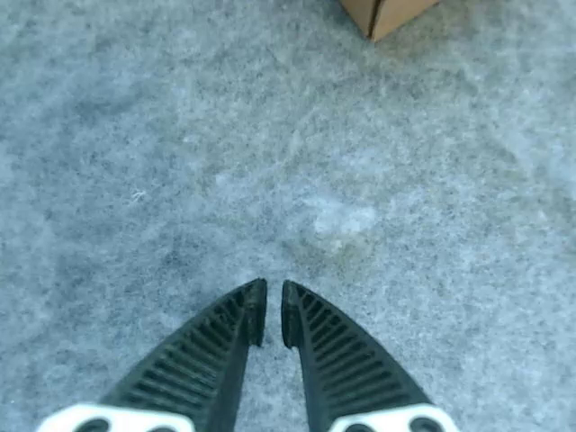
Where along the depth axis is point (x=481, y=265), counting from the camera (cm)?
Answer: It's about 13.7 centimetres away.
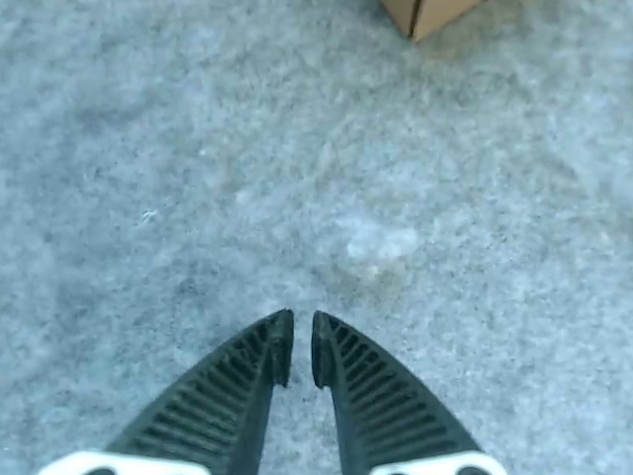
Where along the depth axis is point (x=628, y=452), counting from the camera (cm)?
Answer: It's about 12.8 centimetres away.
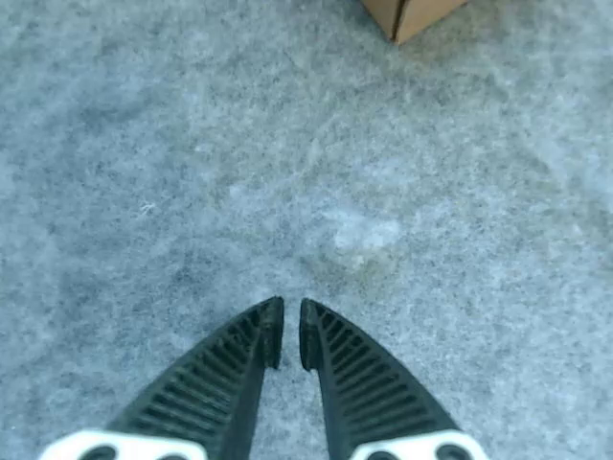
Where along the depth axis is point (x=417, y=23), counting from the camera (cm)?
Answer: It's about 14.4 centimetres away.
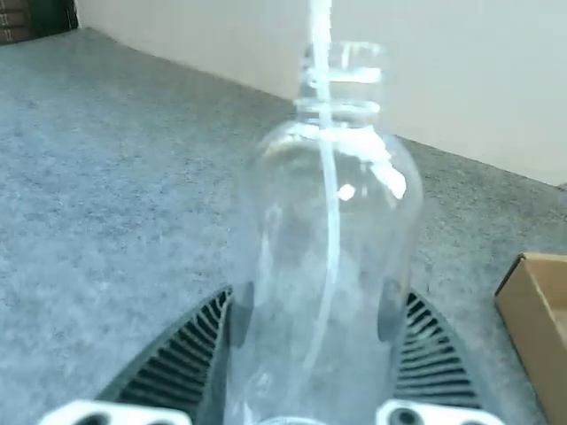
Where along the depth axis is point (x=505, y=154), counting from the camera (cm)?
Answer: It's about 40.2 centimetres away.
